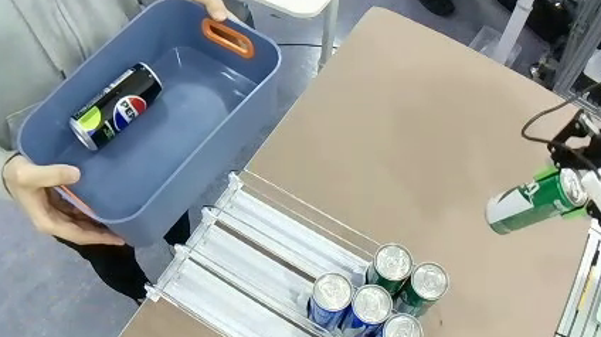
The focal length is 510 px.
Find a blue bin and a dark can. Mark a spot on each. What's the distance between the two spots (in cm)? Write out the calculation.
Blue bin: at (203, 78), depth ≈ 67.4 cm
Dark can: at (389, 269), depth ≈ 64.8 cm
Offset in the image plane ≈ 35.5 cm
Depth offset = 67.4 - 64.8 = 2.6 cm
Straight-line distance = sqrt(offset in the image plane^2 + depth offset^2) = sqrt(35.5^2 + 2.6^2) = 35.6 cm
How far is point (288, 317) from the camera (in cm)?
75.5
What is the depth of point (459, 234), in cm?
82.4
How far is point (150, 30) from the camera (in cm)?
63.6
